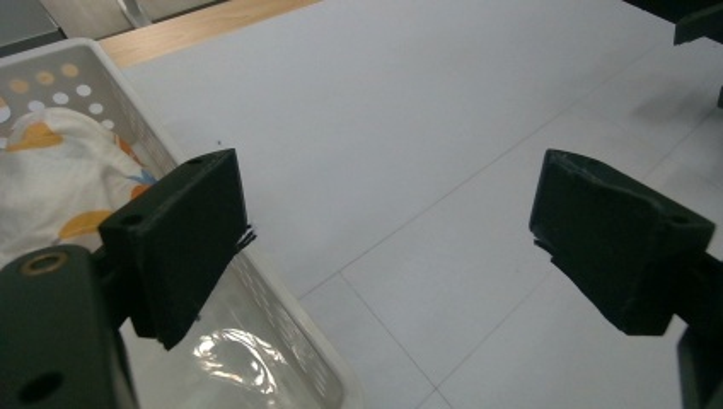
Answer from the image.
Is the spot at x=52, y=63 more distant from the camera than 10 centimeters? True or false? true
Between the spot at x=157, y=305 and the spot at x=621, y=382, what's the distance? 26.3 centimeters
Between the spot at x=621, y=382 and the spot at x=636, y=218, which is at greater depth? the spot at x=621, y=382
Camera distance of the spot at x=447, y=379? 21.5 centimeters
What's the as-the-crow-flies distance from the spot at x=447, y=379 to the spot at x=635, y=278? 16.9 centimeters
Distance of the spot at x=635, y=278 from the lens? 7.1 centimeters
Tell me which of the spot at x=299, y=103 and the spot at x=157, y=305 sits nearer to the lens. the spot at x=157, y=305
